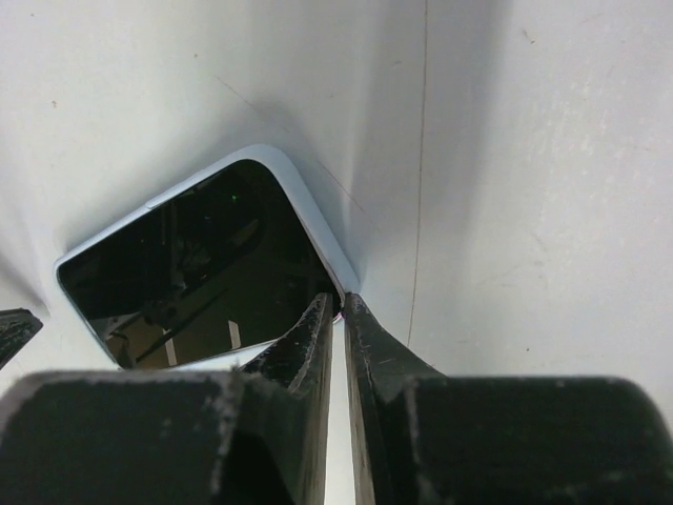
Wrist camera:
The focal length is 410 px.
Measured left/right from the fingertips, the phone at pixel (x=213, y=268) sits 0.051 m to the left.
The phone at pixel (x=213, y=268) lies ahead of the gripper tips, along the gripper axis, by 0.021 m.
